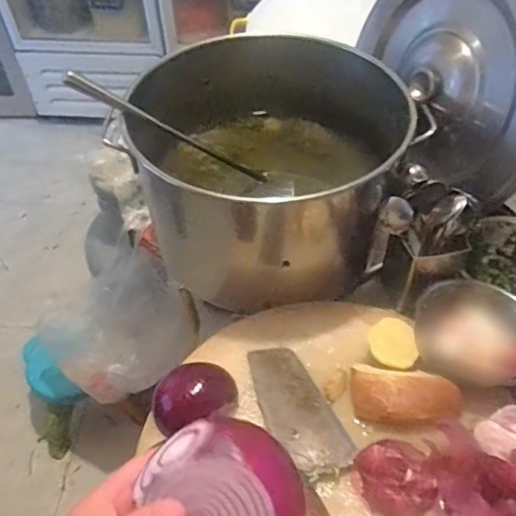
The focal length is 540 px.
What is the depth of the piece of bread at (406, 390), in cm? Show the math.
Endpoints: (349, 388), (463, 402)
Real size ~ 12.1 cm
Size in the image = sqrt((463 - 349)**2 + (402 - 388)**2) = 115 px
Distance from the camera = focal length * real size / size in the image = 540 * 12.1 / 115 = 56.8 cm
